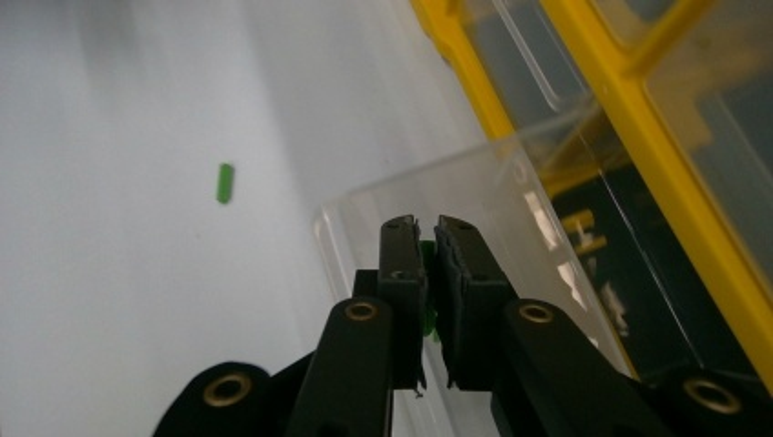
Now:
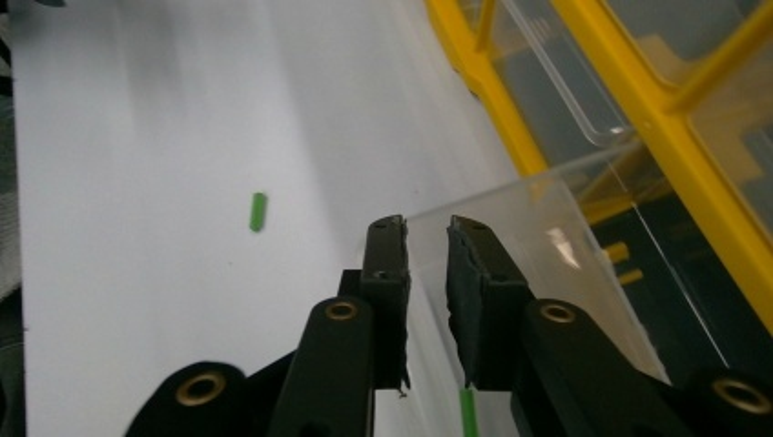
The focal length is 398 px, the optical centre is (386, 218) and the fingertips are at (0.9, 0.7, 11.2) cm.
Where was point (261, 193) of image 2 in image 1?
[227, 163]
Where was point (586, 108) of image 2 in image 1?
[547, 72]
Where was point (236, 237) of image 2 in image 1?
[203, 210]
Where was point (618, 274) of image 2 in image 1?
[586, 241]
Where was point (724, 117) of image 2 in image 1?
[680, 82]
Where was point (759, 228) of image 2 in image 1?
[706, 193]
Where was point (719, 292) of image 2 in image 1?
[679, 258]
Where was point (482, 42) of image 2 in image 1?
[453, 5]
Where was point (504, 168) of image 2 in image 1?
[471, 130]
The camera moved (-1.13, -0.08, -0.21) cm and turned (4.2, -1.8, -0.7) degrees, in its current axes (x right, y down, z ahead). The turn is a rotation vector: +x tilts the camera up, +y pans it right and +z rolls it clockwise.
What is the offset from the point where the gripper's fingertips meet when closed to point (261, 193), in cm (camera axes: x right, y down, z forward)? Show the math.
In image 1: (227, 163)
Lens distortion: small
Corrected for the turn = (227, 163) rotated by (-4.2, 1.8, 0.7) degrees = (243, 191)
Parallax in x = 243 - 261 = -18 px
Pixels from centre = 243 - 386 = -143 px
Depth = (focal length * move right - pixels from centre * move ahead) / parallax = (398 * (-1.13) - (-143) * (-0.21)) / (-18) = (-449.74 - 30.03) / (-18) = -479.77 / (-18) = 26.7 cm
Right of the camera = (x - centre x) * depth / focal length = (261 - 386) * 26.7 / 398 = -8.4 cm
Down from the camera = (y - centre y) * depth / focal length = (193 - 218) * 26.7 / 398 = -1.7 cm
From the fingertips = (right, down, depth) - fingertips = (-8.4, -1.7, 26.7) - (0.9, 0.7, 11.2) = (-9.3, -2.4, 15.5) cm
If I closed now, would that point be between the fingertips? no
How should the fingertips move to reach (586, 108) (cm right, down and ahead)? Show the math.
In image 1: (547, 72)
Lens distortion: small
Corrected for the turn = (547, 72) rotated by (-4.2, 1.8, 0.7) degrees = (559, 105)
Parallax in x = 559 - 586 = -27 px
Pixels from centre = 559 - 386 = 173 px
Depth = (focal length * move right - pixels from centre * move ahead) / parallax = (398 * (-1.13) - 173 * (-0.21)) / (-27) = (-449.74 - (-36.33)) / (-27) = -413.41 / (-27) = 15.3 cm
Right of the camera = (x - centre x) * depth / focal length = (586 - 386) * 15.3 / 398 = 7.7 cm
Down from the camera = (y - centre y) * depth / focal length = (108 - 218) * 15.3 / 398 = -4.2 cm
From the fingertips = (right, down, depth) - fingertips = (7.7, -4.2, 15.3) - (0.9, 0.7, 11.2) = (6.8, -4.9, 4.1) cm
If I closed now, would that point be between the fingertips? no
